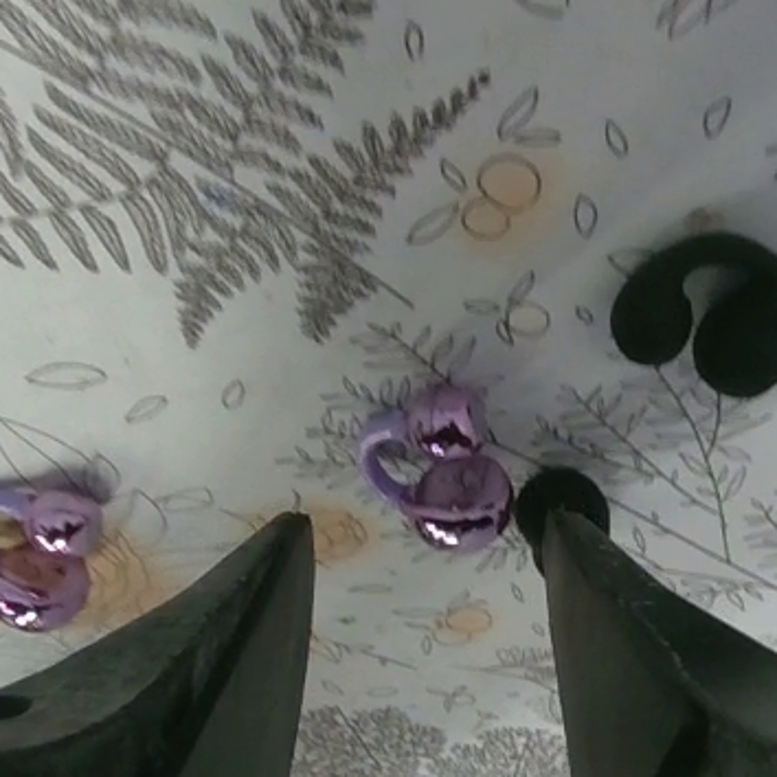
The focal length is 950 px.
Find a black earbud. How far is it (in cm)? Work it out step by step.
Pixel: (749, 334)
Opposite edges: (695, 361), (739, 237)
Span in the image = √((739 − 695)² + (361 − 237)²) = 132 px
True span ≈ 1.8 cm
Distance = focal length × true span / span in the image = 950 × 1.8 / 132 = 13.0 cm
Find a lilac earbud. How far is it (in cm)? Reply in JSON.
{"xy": [459, 501], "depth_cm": 16.1}
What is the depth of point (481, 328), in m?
0.145
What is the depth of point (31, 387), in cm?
15.1
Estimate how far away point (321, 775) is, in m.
0.263
